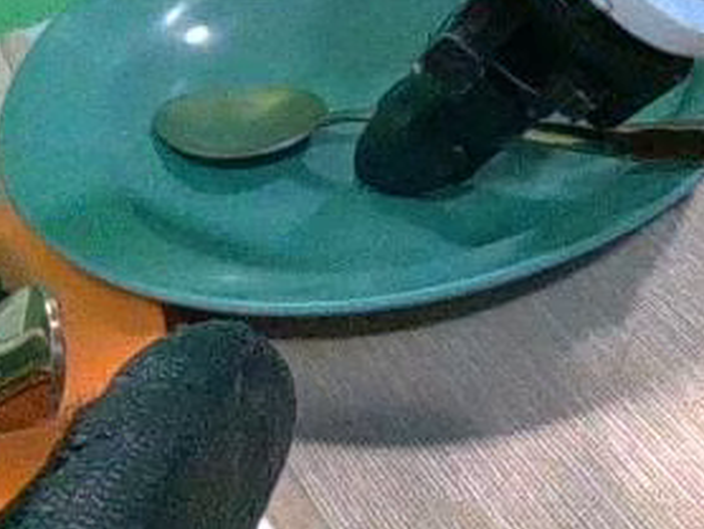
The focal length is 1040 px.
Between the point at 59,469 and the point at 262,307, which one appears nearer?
the point at 59,469

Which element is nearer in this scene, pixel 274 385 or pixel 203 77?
pixel 274 385

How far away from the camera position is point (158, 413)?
0.257ft

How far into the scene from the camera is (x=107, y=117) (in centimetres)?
32.2

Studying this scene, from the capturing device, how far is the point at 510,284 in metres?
0.259

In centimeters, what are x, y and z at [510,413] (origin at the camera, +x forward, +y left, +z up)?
(23.2, -3.6, -3.4)

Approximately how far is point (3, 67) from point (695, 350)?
0.283 meters

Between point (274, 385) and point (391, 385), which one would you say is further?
point (391, 385)

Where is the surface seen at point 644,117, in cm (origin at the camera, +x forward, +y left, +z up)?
(26.4, -7.6, 3.8)

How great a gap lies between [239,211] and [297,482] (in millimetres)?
87

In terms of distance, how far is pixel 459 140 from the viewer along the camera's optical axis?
0.253 m

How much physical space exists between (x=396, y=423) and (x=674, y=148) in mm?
90

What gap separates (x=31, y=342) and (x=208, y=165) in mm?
175

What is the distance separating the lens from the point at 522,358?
24.2cm

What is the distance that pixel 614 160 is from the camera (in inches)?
10.32

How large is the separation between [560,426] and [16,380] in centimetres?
12.6

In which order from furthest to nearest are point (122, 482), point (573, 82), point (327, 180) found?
point (327, 180) > point (573, 82) > point (122, 482)

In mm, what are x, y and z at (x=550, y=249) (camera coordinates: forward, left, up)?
(222, -43, 3)

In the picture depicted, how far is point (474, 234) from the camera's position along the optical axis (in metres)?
0.265

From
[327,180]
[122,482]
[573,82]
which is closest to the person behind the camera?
[122,482]

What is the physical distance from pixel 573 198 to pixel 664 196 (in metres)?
0.031

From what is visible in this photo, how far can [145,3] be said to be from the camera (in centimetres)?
35.7

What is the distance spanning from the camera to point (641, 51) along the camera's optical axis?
212 millimetres
